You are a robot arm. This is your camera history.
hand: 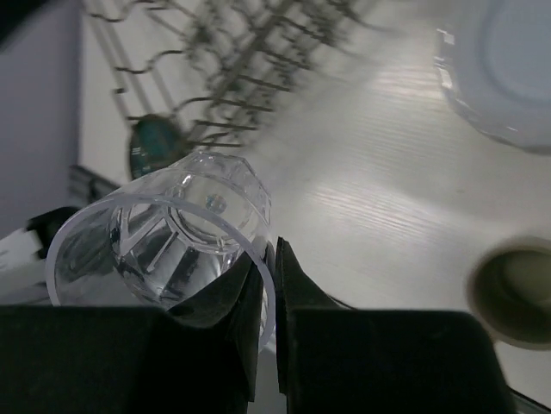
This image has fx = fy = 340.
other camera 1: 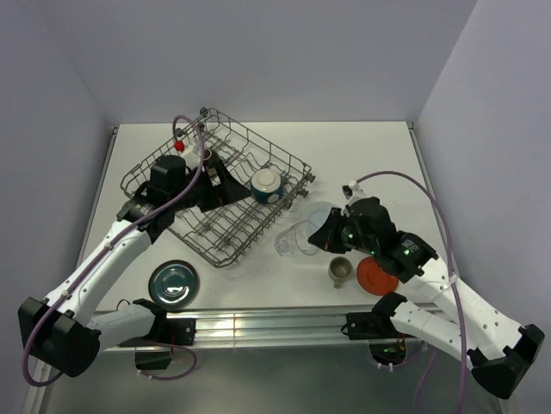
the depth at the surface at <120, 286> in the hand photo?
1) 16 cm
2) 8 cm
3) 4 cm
1
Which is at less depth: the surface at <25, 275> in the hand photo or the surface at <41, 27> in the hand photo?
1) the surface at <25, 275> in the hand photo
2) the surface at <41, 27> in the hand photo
1
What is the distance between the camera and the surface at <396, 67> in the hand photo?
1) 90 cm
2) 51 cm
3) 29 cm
3
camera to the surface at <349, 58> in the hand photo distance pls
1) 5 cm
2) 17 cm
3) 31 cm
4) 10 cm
3
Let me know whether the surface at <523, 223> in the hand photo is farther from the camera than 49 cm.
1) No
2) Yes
1
